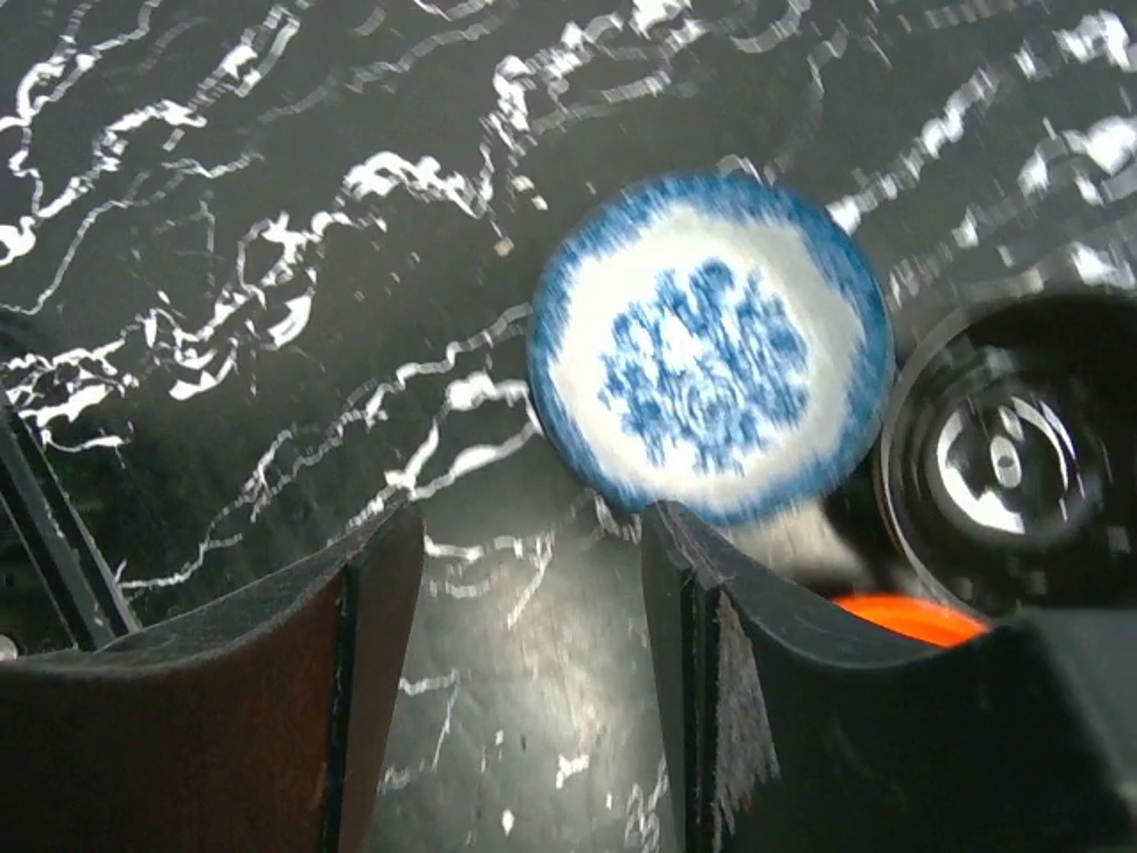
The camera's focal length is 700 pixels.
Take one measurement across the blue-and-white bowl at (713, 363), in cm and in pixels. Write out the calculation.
Physical size ≈ 11.7 cm
Edges: (534, 319), (892, 372)
Apparent size = √((892 − 534)² + (372 − 319)²) = 362 px
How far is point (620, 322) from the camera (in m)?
0.27
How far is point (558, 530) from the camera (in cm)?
28.8
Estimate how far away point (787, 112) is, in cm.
28.5
